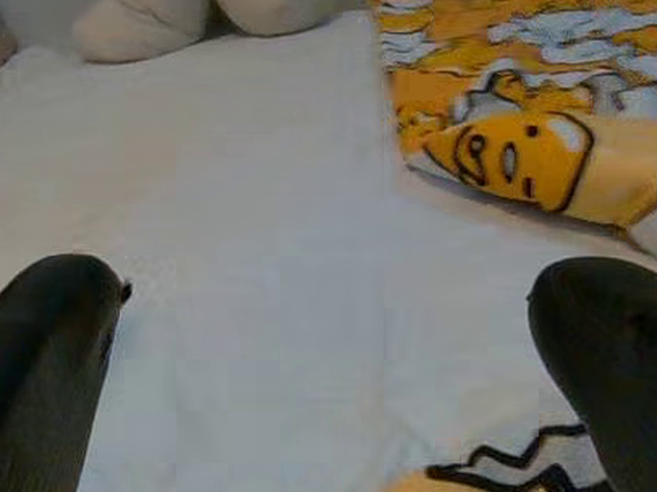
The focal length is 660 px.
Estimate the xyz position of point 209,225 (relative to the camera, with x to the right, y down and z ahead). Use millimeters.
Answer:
(-100, -17, 544)

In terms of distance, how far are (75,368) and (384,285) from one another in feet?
1.16

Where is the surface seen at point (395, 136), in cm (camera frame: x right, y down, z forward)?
(6.5, -10.8, 65.4)

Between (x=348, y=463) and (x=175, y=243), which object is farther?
(x=175, y=243)

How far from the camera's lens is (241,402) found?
348 mm

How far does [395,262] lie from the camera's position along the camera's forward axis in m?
0.45

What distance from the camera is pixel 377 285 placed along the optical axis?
1.411ft

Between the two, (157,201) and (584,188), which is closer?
(584,188)

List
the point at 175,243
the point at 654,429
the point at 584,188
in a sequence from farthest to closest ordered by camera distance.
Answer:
the point at 175,243, the point at 584,188, the point at 654,429

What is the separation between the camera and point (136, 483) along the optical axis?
1.026 feet

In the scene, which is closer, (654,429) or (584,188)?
(654,429)

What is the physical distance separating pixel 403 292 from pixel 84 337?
1.120ft

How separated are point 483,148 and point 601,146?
8.0cm

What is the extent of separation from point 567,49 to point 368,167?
0.34m

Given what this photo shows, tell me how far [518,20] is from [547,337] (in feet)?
2.99

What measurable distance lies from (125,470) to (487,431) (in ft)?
0.57

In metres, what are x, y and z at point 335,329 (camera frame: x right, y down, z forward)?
(0.004, 0.049, 0.393)

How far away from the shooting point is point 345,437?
31.5 centimetres

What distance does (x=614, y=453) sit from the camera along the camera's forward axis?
9.0cm

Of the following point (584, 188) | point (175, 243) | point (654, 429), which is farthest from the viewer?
point (175, 243)

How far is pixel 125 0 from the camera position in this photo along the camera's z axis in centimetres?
113.1

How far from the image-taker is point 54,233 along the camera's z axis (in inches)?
22.46

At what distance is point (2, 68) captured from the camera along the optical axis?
1.31 meters
